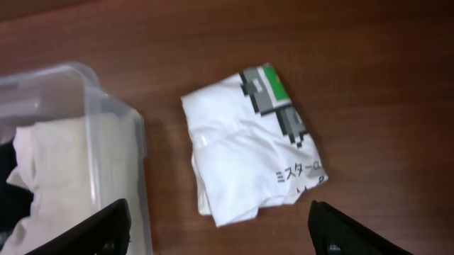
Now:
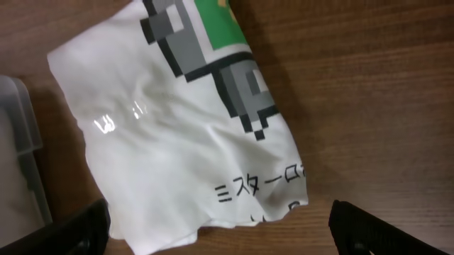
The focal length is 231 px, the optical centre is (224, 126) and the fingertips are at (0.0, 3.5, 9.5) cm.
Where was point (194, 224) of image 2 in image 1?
[258, 199]
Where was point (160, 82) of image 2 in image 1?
[246, 115]
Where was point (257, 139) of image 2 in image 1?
[297, 147]
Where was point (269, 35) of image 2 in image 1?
[299, 98]
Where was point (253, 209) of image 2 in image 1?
[299, 183]
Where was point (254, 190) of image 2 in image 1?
[299, 172]
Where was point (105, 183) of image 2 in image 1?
[206, 173]
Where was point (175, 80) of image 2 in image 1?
[255, 114]
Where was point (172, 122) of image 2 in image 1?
[252, 136]
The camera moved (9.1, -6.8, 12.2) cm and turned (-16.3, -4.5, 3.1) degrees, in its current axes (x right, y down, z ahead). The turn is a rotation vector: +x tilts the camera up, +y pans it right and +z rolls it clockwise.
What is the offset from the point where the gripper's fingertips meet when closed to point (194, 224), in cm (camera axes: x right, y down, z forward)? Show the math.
Match in image 1: (258, 199)
Lens distortion: small
With the camera's turn undone = (258, 199) rotated by (16.3, 4.5, -3.1) degrees = (277, 129)
Shift in y = 129 − 224 = -95 px
Pixels from centre = 129 − 126 = 3 px
Depth = (focal length × move down − pixels from centre × move ahead) ÷ shift = (231 × (-6.8) − 3 × 12.2) ÷ (-95) = (-1570.8 − 36.6) ÷ (-95) = -1607.4 ÷ (-95) = 16.9 cm
Right of the camera = (x − centre x) × depth ÷ focal length = (194 − 224) × 16.9 ÷ 231 = -2.2 cm
Down from the camera = (y − centre y) × depth ÷ focal length = (224 − 126) × 16.9 ÷ 231 = 7.2 cm
From the fingertips = (right, down, depth) − fingertips = (-2.2, 7.2, 16.9) − (0.0, 3.5, 9.5) = (-2.2, 3.7, 7.4) cm
Would the fingertips close on that exact spot? no
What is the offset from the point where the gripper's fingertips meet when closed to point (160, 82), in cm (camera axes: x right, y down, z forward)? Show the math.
Match in image 1: (246, 115)
Lens distortion: small
With the camera's turn undone = (246, 115) rotated by (16.3, 4.5, -3.1) degrees = (264, 44)
Shift in x = 264 − 160 = 104 px
Pixels from centre = 264 − 224 = 40 px
Depth = (focal length × move right − pixels from centre × move ahead) ÷ shift = (231 × 9.1 − 40 × 12.2) ÷ 104 = (2102.1 − 488) ÷ 104 = 1614.1 ÷ 104 = 15.5 cm
Right of the camera = (x − centre x) × depth ÷ focal length = (160 − 224) × 15.5 ÷ 231 = -4.3 cm
Down from the camera = (y − centre y) × depth ÷ focal length = (82 − 126) × 15.5 ÷ 231 = -3.0 cm
From the fingertips = (right, down, depth) − fingertips = (-4.3, -3.0, 15.5) − (0.0, 3.5, 9.5) = (-4.3, -6.5, 6.0) cm
Would the fingertips close on that exact spot? no
